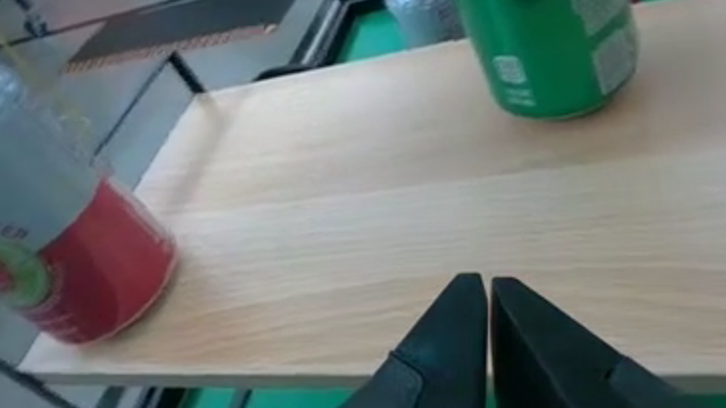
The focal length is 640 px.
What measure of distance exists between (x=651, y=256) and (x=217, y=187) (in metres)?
0.219

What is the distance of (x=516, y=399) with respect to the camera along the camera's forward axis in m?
0.082

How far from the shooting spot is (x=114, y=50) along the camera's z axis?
3445 mm

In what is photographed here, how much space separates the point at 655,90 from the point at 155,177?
0.873 feet

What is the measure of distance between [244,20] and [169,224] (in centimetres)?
285.8

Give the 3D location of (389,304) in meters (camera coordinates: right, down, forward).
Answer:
(0.010, 0.036, 0.235)

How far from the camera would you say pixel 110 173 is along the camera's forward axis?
0.925 ft

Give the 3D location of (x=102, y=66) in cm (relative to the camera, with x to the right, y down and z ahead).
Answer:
(-130.3, -69.6, 335.6)

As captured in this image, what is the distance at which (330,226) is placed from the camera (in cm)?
28.1

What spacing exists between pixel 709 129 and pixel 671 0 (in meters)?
0.093

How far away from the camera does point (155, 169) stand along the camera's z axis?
1.245ft

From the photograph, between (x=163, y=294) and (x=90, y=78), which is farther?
(x=90, y=78)

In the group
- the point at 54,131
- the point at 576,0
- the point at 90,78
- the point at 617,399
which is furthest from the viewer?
the point at 90,78

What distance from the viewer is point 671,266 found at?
19.5 centimetres

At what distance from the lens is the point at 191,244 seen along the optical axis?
0.314m

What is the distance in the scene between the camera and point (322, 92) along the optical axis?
36.1 cm

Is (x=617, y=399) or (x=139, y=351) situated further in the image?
(x=139, y=351)

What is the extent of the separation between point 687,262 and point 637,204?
30 mm

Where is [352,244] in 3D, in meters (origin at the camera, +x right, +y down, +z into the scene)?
(-0.004, 0.017, 0.267)

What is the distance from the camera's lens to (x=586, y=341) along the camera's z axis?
0.077 m

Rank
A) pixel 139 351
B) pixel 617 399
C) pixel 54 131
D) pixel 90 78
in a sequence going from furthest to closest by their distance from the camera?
1. pixel 90 78
2. pixel 139 351
3. pixel 54 131
4. pixel 617 399

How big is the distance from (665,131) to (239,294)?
7.23 inches
